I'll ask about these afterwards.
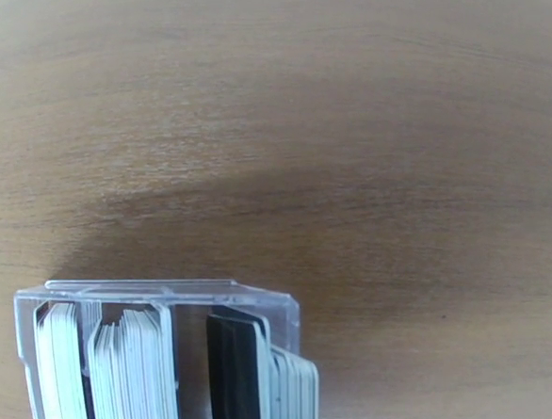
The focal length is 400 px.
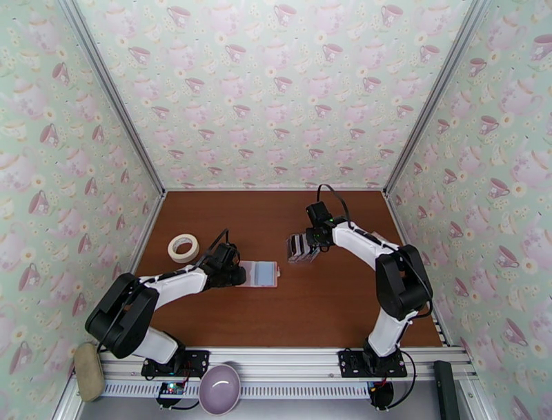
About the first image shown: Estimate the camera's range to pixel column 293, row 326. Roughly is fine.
~0.15 m
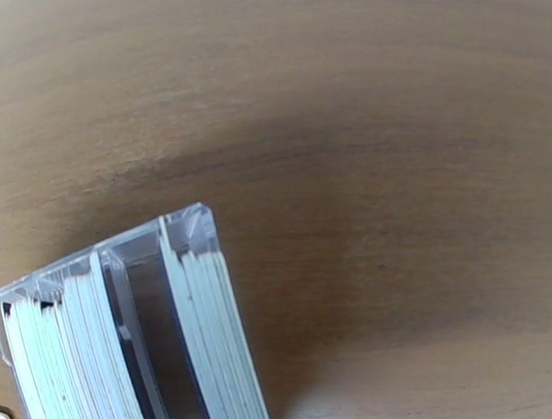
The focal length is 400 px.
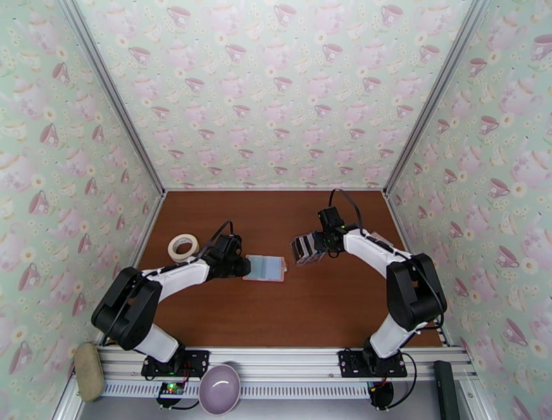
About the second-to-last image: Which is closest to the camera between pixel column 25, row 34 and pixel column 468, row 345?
pixel column 468, row 345
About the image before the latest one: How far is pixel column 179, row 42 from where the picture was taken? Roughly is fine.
~0.17 m
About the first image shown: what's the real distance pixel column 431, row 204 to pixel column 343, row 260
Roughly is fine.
~0.05 m
